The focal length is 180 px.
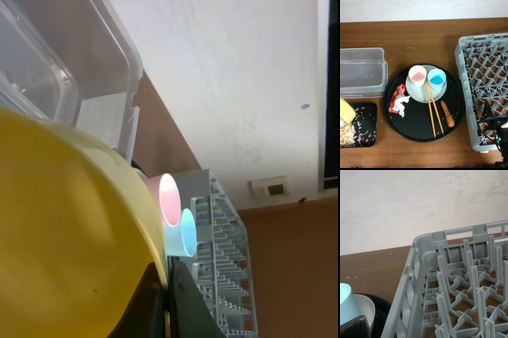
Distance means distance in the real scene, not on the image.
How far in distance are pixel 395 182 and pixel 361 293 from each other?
33.8cm

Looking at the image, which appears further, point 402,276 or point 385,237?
point 385,237

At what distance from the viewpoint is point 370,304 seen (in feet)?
1.212

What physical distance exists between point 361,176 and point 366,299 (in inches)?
15.07

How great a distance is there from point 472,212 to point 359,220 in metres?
0.377

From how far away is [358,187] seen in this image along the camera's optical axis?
597 millimetres

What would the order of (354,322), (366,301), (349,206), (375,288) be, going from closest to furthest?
(354,322) → (366,301) → (375,288) → (349,206)

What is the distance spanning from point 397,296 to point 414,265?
7.3 centimetres

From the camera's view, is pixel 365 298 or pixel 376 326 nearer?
pixel 376 326

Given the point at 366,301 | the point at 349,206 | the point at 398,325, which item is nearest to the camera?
the point at 398,325

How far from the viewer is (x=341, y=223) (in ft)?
2.179

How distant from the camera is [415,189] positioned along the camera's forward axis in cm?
57.1

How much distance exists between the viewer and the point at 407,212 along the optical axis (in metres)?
0.609

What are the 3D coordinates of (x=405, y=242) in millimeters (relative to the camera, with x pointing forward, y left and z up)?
(662, 62, 40)

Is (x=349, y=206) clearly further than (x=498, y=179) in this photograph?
Yes

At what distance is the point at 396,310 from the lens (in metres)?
0.150

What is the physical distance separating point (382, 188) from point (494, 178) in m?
0.343

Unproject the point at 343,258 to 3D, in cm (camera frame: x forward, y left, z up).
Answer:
(69.8, 28.1, -1.6)

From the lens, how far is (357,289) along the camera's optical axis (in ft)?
1.580

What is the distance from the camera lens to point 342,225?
0.666 metres

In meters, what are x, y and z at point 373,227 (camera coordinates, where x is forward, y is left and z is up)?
(0.653, 0.166, 0.089)

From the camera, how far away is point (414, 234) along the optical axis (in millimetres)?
641
